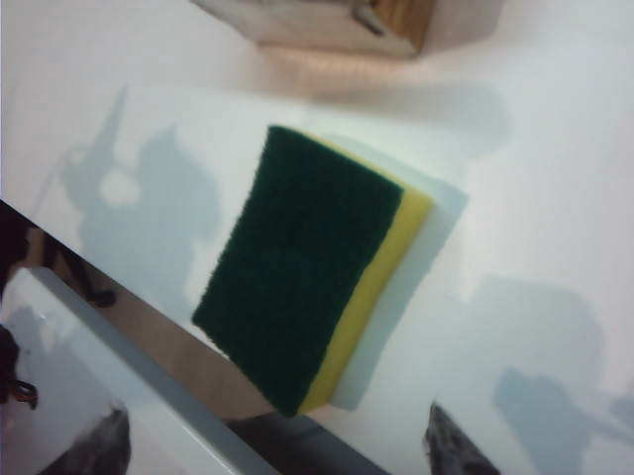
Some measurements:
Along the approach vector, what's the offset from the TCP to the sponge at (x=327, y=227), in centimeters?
8.7 centimeters

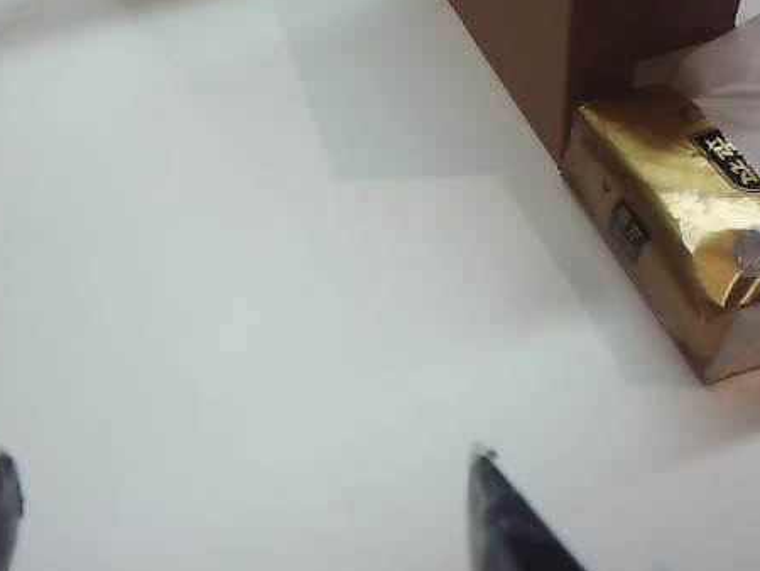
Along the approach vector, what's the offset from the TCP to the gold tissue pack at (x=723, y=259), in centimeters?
19.8 centimeters

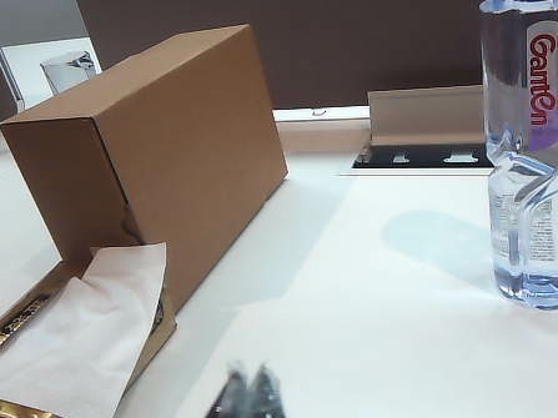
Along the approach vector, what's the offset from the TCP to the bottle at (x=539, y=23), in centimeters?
23.5 centimeters

